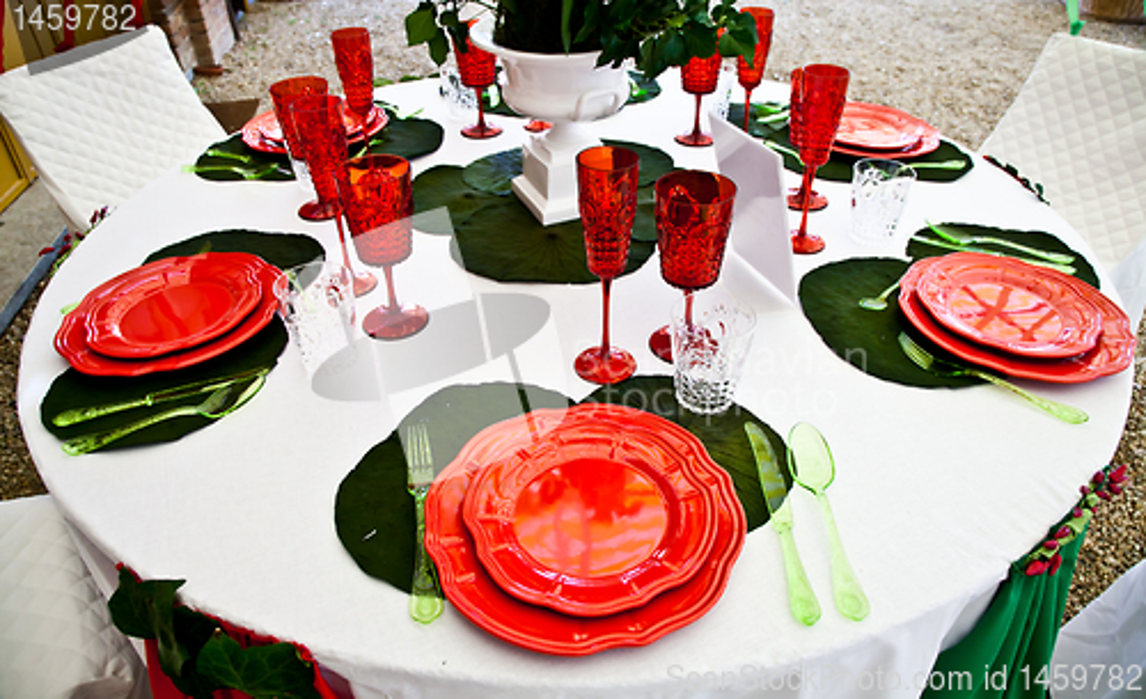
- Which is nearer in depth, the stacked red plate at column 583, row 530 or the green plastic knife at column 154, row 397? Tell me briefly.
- The stacked red plate, I think.
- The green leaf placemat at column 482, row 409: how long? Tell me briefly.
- Best guess, 406 mm.
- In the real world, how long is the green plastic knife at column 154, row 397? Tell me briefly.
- 217 mm end to end.
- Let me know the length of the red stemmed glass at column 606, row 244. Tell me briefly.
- 233 mm, roughly.
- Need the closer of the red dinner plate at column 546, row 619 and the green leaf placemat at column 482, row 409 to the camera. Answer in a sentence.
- It's the red dinner plate.
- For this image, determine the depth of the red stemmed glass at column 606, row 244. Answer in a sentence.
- It's 910 mm away.
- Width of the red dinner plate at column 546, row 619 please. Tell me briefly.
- Something like 241 mm.
